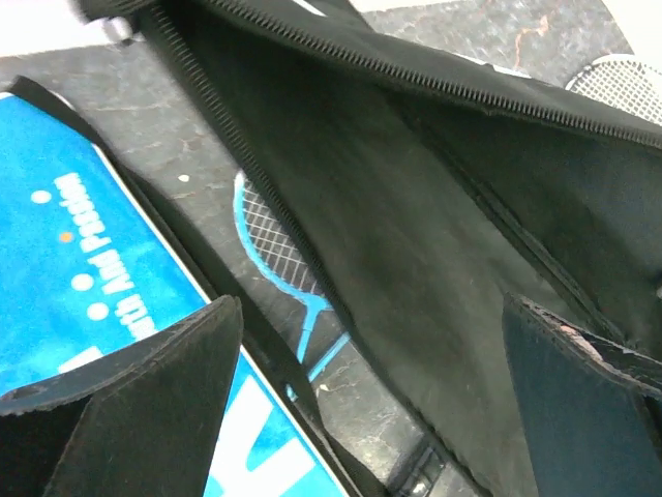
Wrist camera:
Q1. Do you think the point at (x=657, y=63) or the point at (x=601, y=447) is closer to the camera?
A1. point at (x=601, y=447)

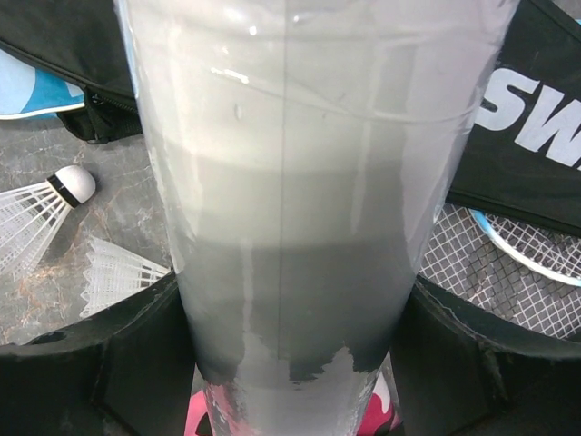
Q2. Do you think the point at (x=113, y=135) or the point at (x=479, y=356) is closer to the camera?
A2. point at (x=479, y=356)

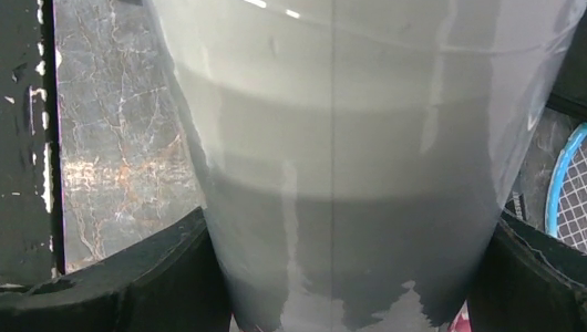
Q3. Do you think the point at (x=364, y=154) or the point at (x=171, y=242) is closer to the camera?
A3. point at (x=364, y=154)

